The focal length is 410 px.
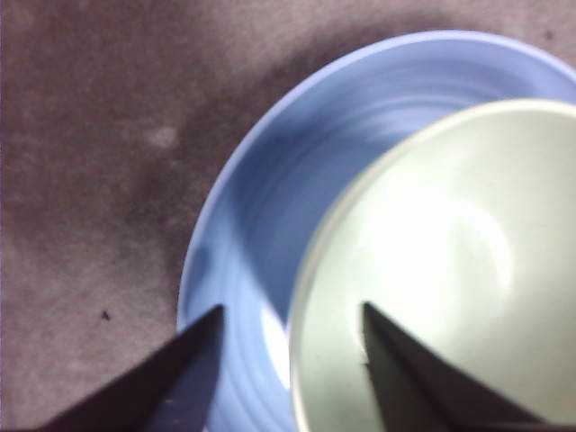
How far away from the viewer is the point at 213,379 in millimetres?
108

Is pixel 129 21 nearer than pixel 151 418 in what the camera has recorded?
No

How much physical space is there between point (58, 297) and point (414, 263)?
13.8 centimetres

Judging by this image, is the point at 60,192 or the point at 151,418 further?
the point at 60,192

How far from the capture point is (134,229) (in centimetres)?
15.4

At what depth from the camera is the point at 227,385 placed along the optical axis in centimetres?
15.5

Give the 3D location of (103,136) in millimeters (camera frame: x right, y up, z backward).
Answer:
(-69, 29, -148)

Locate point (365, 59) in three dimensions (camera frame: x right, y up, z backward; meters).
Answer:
(0.024, 0.053, -0.139)

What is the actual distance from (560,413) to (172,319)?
0.488 feet

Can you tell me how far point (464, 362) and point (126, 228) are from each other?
14.5 cm

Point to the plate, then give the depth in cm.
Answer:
[262,207], 15.0 cm

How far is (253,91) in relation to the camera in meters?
0.156

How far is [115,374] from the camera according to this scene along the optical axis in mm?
158

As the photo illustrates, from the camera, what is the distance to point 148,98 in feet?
0.491

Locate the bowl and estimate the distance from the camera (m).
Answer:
(450,270), 0.171 m

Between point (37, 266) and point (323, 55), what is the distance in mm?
133

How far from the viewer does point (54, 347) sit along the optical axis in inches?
6.00

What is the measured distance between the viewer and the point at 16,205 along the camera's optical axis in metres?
0.145

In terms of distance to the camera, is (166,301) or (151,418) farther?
(166,301)
